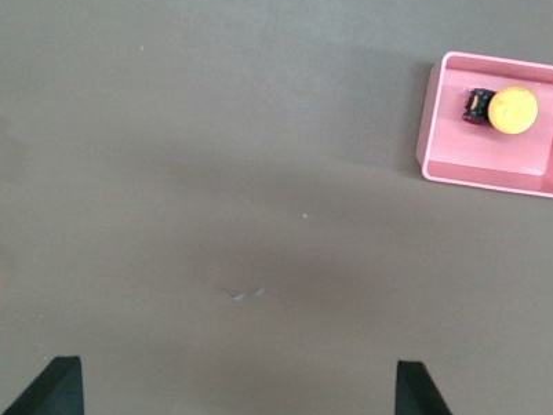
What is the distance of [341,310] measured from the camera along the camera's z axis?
557 millimetres

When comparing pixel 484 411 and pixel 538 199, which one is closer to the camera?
pixel 538 199

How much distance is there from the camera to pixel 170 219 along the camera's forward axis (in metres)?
0.543

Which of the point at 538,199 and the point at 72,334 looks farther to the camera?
the point at 72,334

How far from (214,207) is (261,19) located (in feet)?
0.618

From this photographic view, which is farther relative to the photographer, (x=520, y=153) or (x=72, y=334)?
(x=72, y=334)

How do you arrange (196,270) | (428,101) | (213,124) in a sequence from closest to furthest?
(428,101) → (213,124) → (196,270)

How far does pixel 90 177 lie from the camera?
537mm

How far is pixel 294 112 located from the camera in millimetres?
515

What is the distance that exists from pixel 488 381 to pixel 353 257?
0.198 m

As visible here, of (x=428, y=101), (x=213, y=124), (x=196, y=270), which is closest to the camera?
(x=428, y=101)

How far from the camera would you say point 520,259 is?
1.765ft

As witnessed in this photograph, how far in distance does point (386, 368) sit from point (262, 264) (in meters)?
0.173

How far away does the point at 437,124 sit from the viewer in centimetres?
51.0

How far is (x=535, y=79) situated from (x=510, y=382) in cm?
31.4

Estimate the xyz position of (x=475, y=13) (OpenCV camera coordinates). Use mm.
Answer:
(186, -182, 488)

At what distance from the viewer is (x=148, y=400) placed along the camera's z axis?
0.589m

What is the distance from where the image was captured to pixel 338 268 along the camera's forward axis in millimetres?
548

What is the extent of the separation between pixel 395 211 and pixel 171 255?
0.231 meters

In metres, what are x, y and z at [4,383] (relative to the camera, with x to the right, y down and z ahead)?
(-0.298, 0.193, 0.593)

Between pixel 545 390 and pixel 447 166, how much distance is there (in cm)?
26.9

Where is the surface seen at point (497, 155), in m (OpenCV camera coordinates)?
(0.214, -0.051, 0.514)

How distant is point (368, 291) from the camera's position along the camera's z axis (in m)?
0.552
